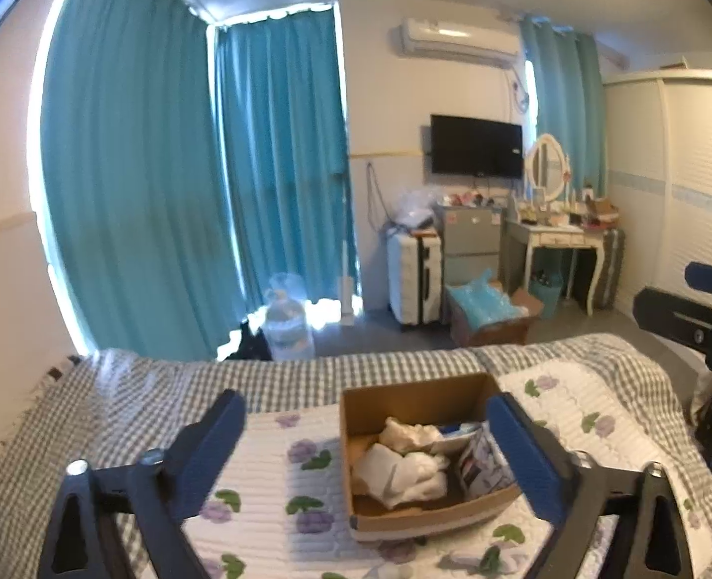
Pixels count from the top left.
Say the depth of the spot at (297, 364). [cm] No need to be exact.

61 centimeters

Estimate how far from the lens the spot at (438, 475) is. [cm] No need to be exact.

33 centimeters

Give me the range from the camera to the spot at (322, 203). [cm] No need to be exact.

215 centimeters

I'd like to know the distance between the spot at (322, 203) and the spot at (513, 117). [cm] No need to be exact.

161 centimeters

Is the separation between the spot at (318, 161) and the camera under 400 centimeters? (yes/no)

yes

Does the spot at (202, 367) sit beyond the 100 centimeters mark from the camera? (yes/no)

no

